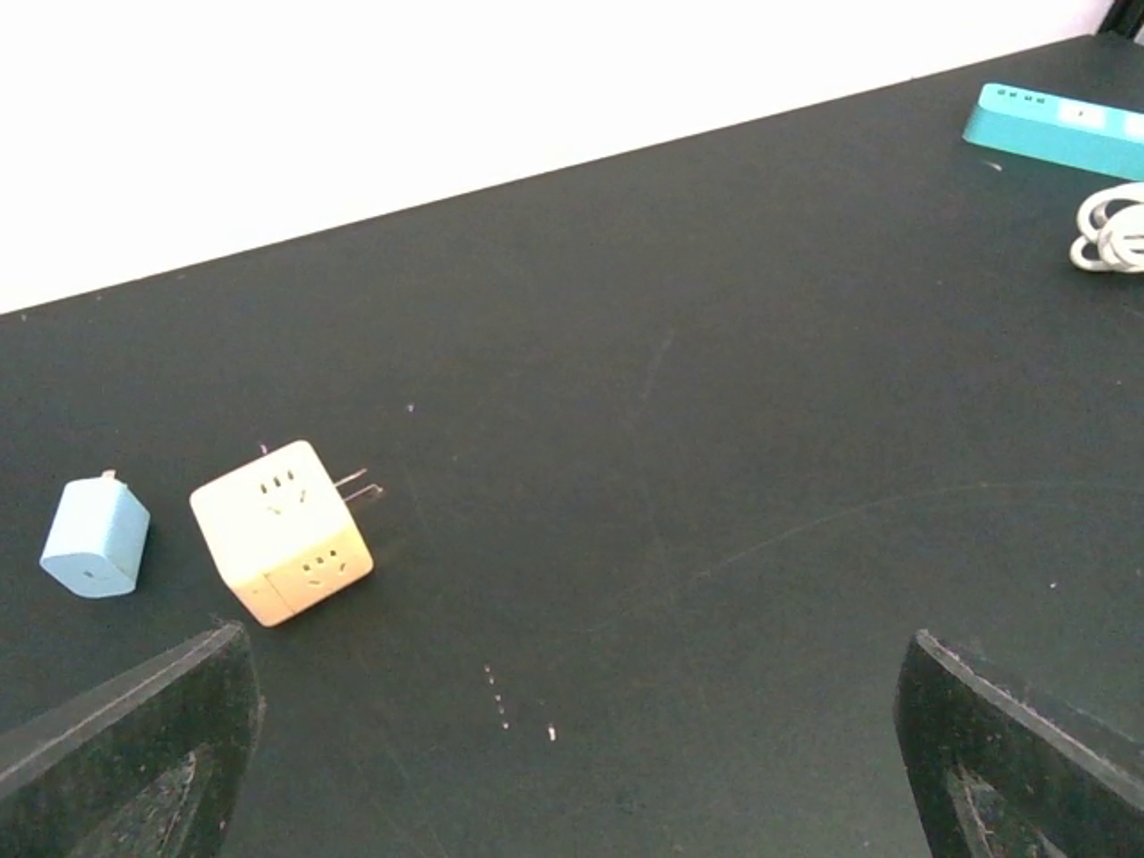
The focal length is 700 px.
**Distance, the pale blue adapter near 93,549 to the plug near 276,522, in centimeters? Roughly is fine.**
The segment joining the pale blue adapter near 93,549 and the plug near 276,522 has a length of 9 centimeters.

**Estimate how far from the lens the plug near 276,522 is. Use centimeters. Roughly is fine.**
The plug near 276,522 is at a depth of 30 centimeters.

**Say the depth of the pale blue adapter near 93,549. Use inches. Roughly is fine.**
The range from the camera to the pale blue adapter near 93,549 is 12 inches.

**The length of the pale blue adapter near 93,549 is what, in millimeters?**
The longest side of the pale blue adapter near 93,549 is approximately 60 millimeters.

